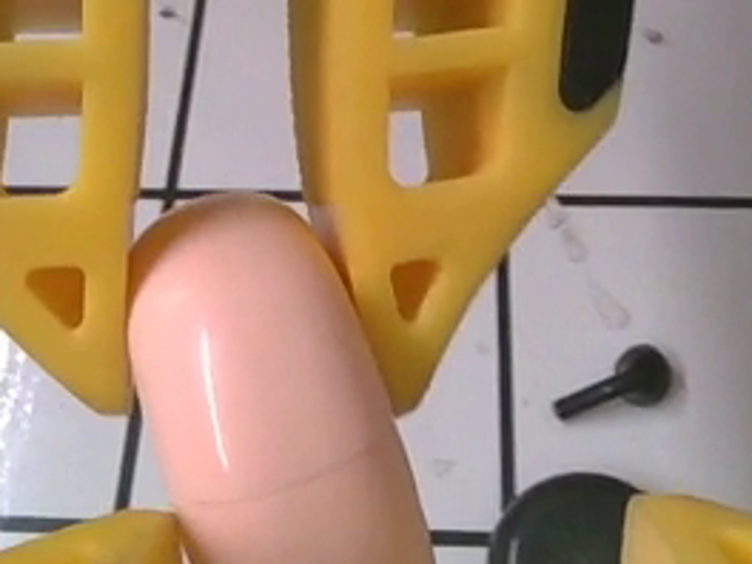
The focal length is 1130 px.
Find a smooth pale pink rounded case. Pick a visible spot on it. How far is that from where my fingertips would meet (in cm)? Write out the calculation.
Where the fingertips would meet: at (400, 563), depth ~ 9.3 cm
Smooth pale pink rounded case: at (257, 385), depth ~ 8.9 cm
Ahead = object depth - fingertip depth = 8.9 - 9.3 = -0.4 cm
Right of the fingertips ~ -1.1 cm
Down from the fingertips ~ -1.6 cm
Total distance = sqrt(ahead**2 + right**2 + down**2) = sqrt((-0.4)**2 + (-1.1)**2 + (-1.6)**2) = 2.0 cm
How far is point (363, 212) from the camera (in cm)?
9.7
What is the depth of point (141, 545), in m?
0.08
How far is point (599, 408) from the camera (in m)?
0.30
